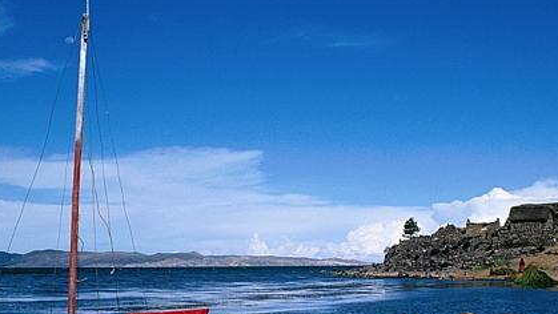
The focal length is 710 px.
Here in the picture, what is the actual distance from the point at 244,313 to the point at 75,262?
3420cm

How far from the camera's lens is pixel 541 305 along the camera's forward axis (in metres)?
58.7

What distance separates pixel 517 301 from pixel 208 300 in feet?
108

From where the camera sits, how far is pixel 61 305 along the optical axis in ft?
231

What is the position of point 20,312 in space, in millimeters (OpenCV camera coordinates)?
(-21895, 13154, 59398)

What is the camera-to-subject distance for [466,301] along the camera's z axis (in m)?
66.7

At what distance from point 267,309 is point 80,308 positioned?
18302mm

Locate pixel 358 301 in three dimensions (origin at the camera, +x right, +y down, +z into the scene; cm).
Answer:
(818, 1484, 7314)

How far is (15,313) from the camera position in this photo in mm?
57936

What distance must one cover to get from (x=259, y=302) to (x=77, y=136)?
5069 centimetres

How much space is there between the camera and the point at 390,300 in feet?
239

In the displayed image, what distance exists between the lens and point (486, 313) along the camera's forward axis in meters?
53.7

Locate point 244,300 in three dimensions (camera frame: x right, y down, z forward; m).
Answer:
(-3.84, 15.83, 78.33)

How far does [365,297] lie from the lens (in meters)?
79.8

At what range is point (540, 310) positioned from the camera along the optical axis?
53934 millimetres

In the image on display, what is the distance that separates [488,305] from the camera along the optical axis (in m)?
61.3
